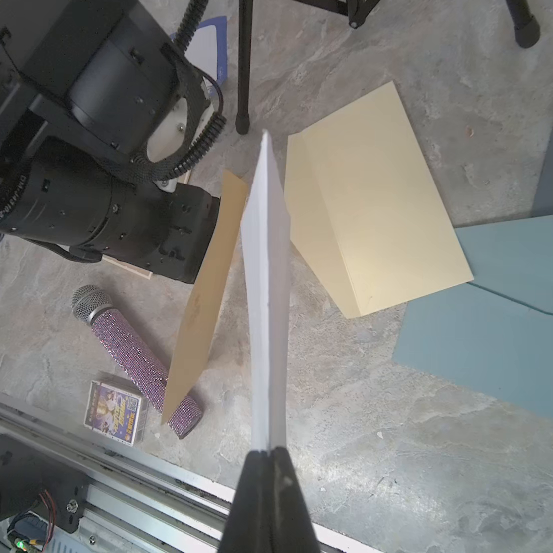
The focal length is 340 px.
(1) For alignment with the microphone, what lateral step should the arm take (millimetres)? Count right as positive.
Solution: -235
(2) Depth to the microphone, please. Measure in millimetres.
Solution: 451
